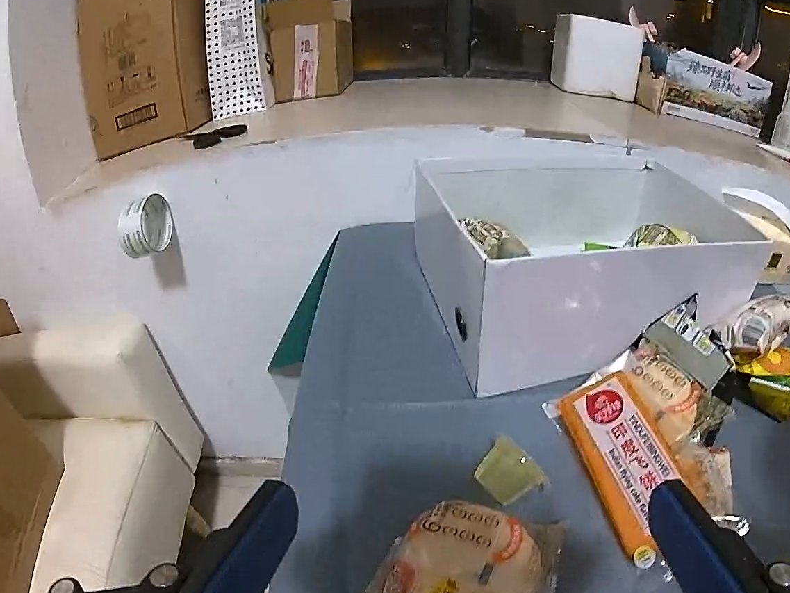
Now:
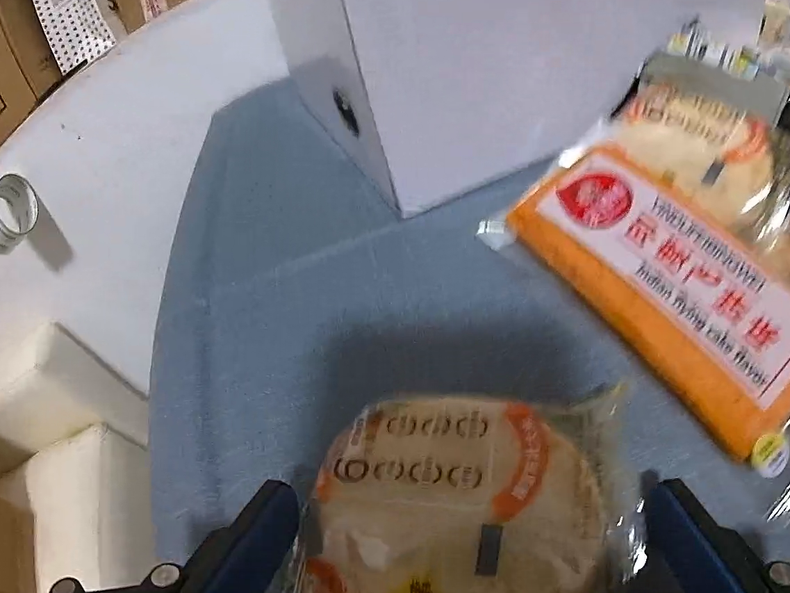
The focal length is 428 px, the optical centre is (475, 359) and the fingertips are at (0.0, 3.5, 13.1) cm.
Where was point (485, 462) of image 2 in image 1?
[493, 538]
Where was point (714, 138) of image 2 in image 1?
[666, 395]
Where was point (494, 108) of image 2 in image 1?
[561, 342]
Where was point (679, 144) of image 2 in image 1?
[648, 391]
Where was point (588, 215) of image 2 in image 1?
[597, 414]
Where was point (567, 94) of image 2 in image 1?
[611, 329]
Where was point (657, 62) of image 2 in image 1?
[655, 328]
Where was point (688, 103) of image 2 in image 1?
[660, 367]
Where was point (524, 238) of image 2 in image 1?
[563, 417]
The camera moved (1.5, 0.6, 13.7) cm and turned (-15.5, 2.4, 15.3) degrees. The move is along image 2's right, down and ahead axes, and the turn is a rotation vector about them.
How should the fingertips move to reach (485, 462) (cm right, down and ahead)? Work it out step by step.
Same point in image 1: (493, 538)
Lens distortion: too large to triangulate
Estimated depth ≈ 10.5 cm
Right of the camera = (x - centre x) · depth / focal length = (485 - 475) · 10.5 / 428 = 0.2 cm
Down from the camera = (y - centre y) · depth / focal length = (462 - 359) · 10.5 / 428 = 2.5 cm
Offset = (right, down, depth) - fingertips = (0.2, 2.5, 10.5) - (0.0, 3.5, 13.1) = (0.2, -1.0, -2.6) cm
If I closed now, would that point be between the fingertips? maybe
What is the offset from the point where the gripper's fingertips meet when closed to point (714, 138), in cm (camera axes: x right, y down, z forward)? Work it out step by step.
Same point in image 1: (666, 395)
Lens distortion: too large to triangulate
Estimated depth ≈ 13.8 cm
Right of the camera ≈ 9.8 cm
Down from the camera ≈ -9.1 cm
Offset = (right, down, depth) - fingertips = (9.8, -9.1, 13.8) - (0.0, 3.5, 13.1) = (9.8, -12.6, 0.7) cm
If I closed now, would that point be between the fingertips? no
